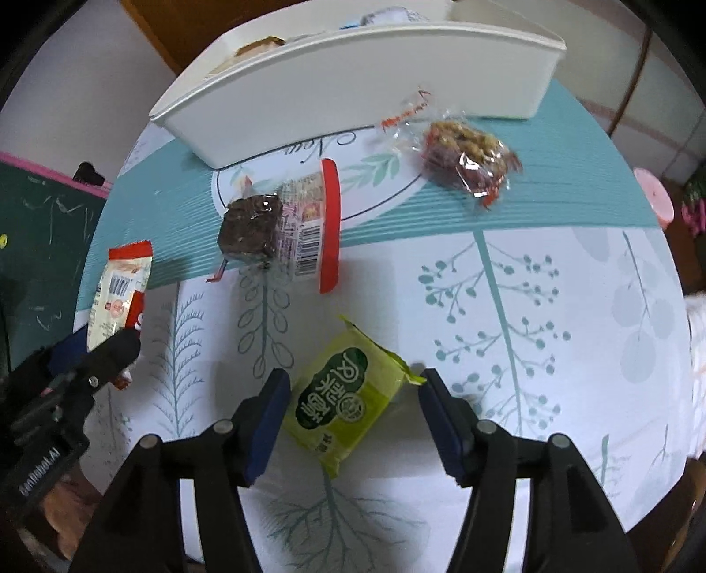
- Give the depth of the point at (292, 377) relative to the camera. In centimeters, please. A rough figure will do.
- 14 centimeters
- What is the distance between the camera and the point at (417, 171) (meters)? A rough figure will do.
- 0.15 meters
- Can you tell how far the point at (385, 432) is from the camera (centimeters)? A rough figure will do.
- 12 centimeters
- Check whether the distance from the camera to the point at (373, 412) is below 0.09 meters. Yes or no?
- no
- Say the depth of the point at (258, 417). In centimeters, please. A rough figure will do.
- 8 centimeters
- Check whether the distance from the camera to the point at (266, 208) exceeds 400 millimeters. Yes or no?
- no
